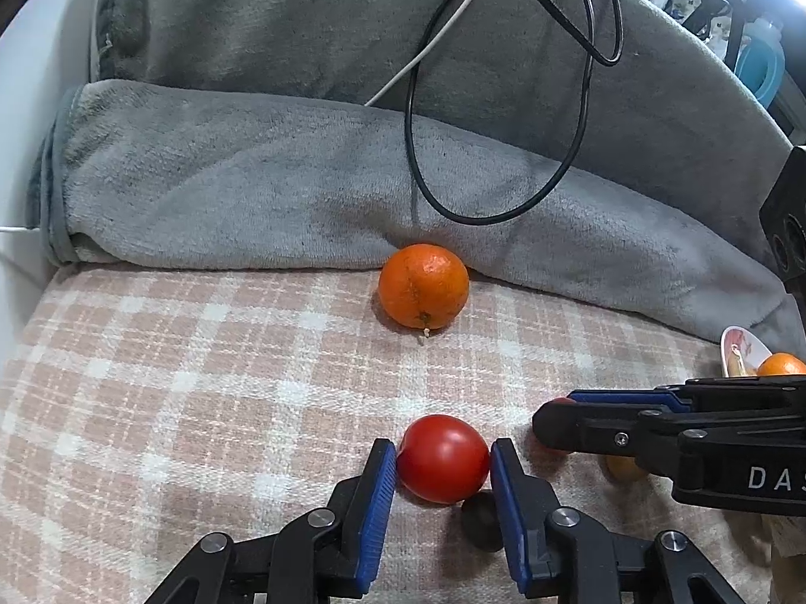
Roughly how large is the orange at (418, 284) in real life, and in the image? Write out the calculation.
Actual size ~ 3.9 cm
Edge pixels: (383, 267), (463, 306)
Apparent size = sqrt((463 - 383)**2 + (306 - 267)**2) = 89 px
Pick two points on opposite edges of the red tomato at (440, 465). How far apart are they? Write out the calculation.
Actual size ~ 3.0 cm
Edge pixels: (427, 500), (459, 419)
Apparent size = sqrt((459 - 427)**2 + (500 - 419)**2) = 87 px
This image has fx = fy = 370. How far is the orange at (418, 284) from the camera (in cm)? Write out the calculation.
Distance from the camera = focal length * actual size / apparent size = 370 * 3.9 / 89 = 16.2 cm
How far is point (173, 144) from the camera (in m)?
0.122
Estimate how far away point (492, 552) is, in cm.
12.2
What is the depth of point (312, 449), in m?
0.126
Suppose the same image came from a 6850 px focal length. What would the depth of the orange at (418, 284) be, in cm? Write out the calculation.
Distance from the camera = focal length * actual size / apparent size = 6850 * 3.9 / 89 = 300.2 cm
